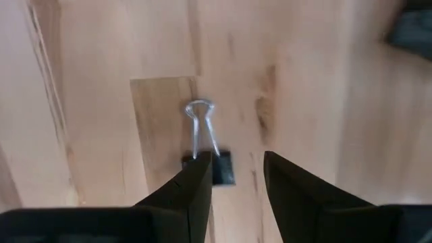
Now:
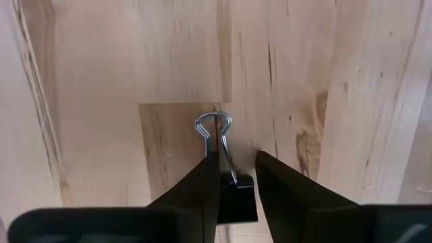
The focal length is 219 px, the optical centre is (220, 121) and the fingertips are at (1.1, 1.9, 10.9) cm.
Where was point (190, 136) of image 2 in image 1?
[172, 104]
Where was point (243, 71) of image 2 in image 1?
[210, 52]
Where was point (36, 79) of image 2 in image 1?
[46, 63]
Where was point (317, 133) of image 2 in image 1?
[271, 98]
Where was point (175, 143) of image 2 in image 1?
[160, 110]
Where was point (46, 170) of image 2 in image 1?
[53, 138]
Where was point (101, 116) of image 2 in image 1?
[99, 91]
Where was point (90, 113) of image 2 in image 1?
[90, 89]
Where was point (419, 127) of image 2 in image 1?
[348, 91]
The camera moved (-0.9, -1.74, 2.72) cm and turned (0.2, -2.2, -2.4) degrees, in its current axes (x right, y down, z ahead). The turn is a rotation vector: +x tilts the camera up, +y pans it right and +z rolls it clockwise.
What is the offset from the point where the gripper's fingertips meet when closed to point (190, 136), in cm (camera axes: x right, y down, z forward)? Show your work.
In image 1: (172, 104)
Lens distortion: small
Corrected for the turn = (172, 104) rotated by (-0.2, 2.2, 2.4) degrees = (181, 103)
Shift in y = 103 - 136 = -33 px
Pixels from centre = 103 - 121 = -18 px
Depth = (focal length · move down - pixels from centre · move ahead) / shift = (219 · (-1.74) - (-18) · 2.72) / (-33) = (-381.06 - (-48.96)) / (-33) = -332.1 / (-33) = 10.1 cm
Right of the camera = (x - centre x) · depth / focal length = (190 - 220) · 10.1 / 219 = -1.4 cm
Down from the camera = (y - centre y) · depth / focal length = (136 - 121) · 10.1 / 219 = 0.7 cm
From the fingertips = (right, down, depth) - fingertips = (-1.4, 0.7, 10.1) - (1.1, 1.9, 10.9) = (-2.5, -1.2, -0.8) cm
Would closing now pinch that exact spot? maybe
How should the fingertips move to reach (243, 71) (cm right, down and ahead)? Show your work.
In image 1: (210, 52)
Lens distortion: small
Corrected for the turn = (210, 52) rotated by (-0.2, 2.2, 2.4) degrees = (221, 53)
Shift in x = 221 - 243 = -22 px
Pixels from centre = 221 - 220 = 1 px
Depth = (focal length · move right - pixels from centre · move ahead) / shift = (219 · (-0.9) - 1 · 2.72) / (-22) = (-197.1 - 2.72) / (-22) = -199.82 / (-22) = 9.1 cm
Right of the camera = (x - centre x) · depth / focal length = (243 - 220) · 9.1 / 219 = 1.0 cm
Down from the camera = (y - centre y) · depth / focal length = (71 - 121) · 9.1 / 219 = -2.1 cm
From the fingertips = (right, down, depth) - fingertips = (1.0, -2.1, 9.1) - (1.1, 1.9, 10.9) = (-0.1, -4.0, -1.8) cm
Would closing now pinch that exact spot? no
